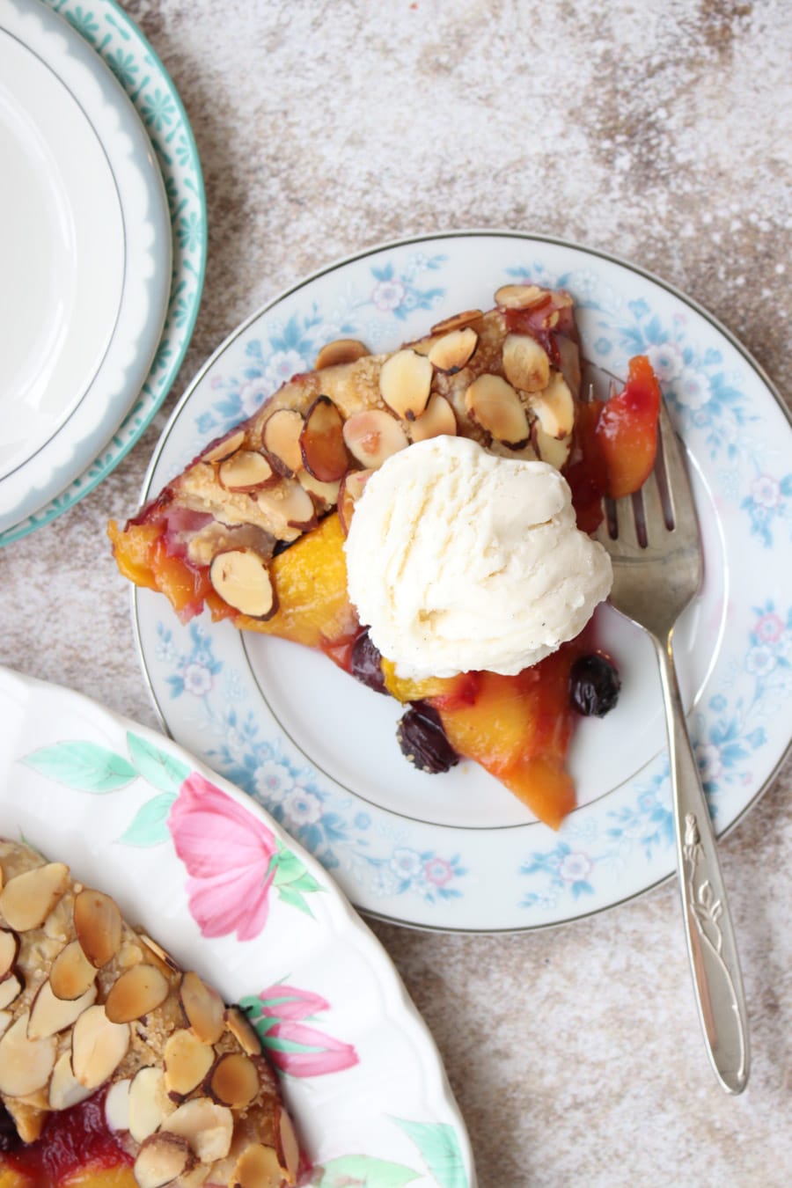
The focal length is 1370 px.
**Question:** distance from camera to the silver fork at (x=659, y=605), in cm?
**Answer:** 32.7

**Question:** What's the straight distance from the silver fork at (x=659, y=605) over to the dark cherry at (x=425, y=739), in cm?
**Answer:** 6.5

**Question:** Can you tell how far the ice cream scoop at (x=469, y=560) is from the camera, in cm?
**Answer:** 29.4

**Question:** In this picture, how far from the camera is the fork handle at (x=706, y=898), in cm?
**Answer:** 32.4

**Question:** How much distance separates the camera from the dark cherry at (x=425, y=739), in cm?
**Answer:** 32.9

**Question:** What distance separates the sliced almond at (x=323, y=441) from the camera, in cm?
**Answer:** 32.2

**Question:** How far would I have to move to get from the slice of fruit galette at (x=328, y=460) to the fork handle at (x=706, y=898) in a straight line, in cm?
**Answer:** 13.7

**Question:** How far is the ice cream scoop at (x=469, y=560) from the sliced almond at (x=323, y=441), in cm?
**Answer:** 5.1

